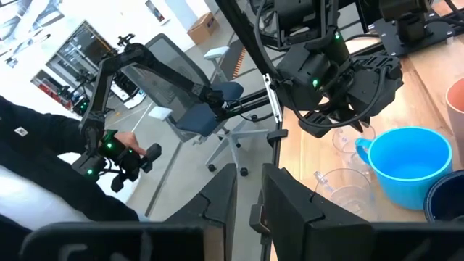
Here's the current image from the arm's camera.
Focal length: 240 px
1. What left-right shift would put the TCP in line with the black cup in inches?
About 9.1 in right, I think.
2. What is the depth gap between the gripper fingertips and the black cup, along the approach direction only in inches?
The black cup is 4.8 in ahead.
